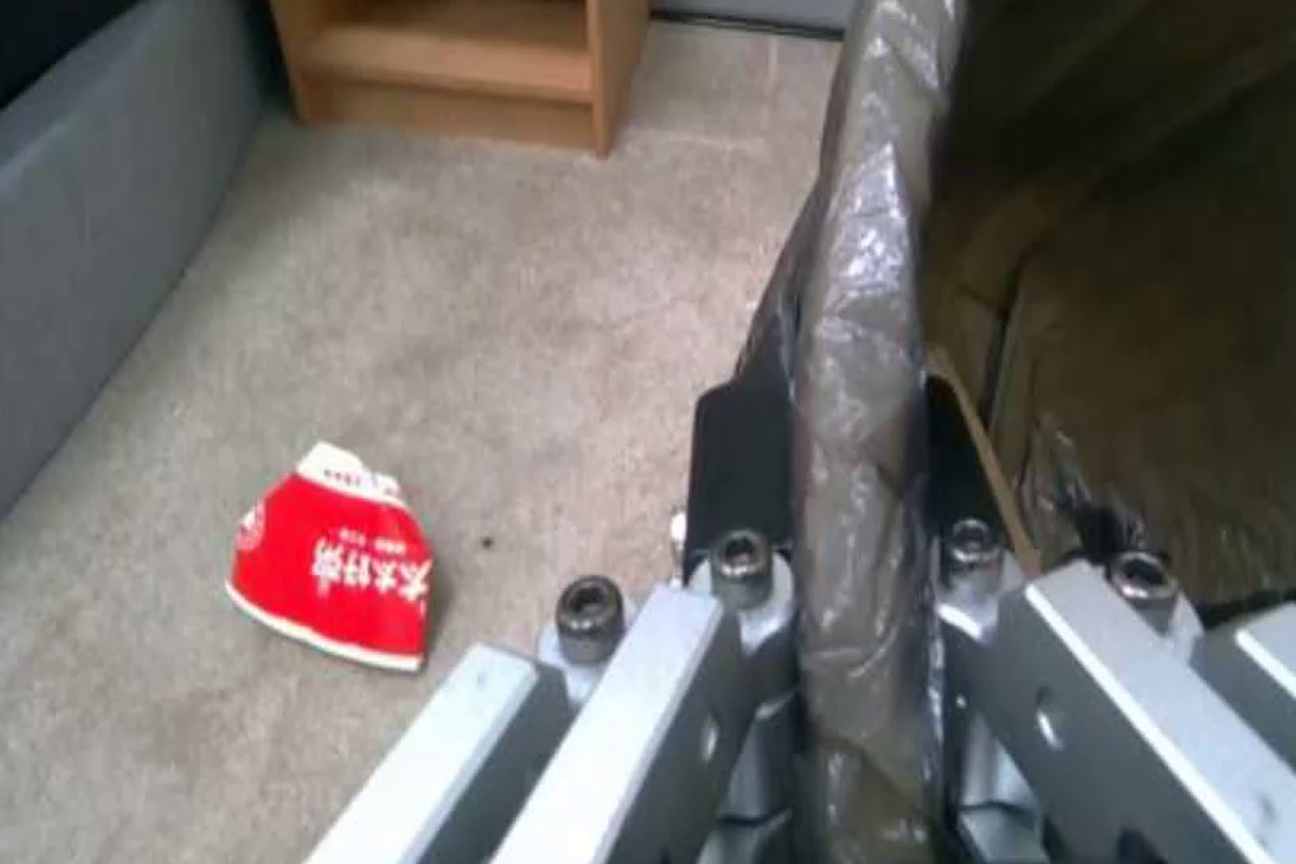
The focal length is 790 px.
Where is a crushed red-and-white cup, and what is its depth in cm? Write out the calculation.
Pixel: (333, 553)
Edge pixels: (246, 515), (429, 588)
Size in the image = √((429 − 246)² + (588 − 515)²) = 197 px
Physical size ≈ 15.0 cm
Distance = focal length × physical size ÷ size in the image = 790 × 15.0 ÷ 197 = 60.2 cm
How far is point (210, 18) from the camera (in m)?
0.846
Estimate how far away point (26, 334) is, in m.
0.627
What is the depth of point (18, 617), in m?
0.578
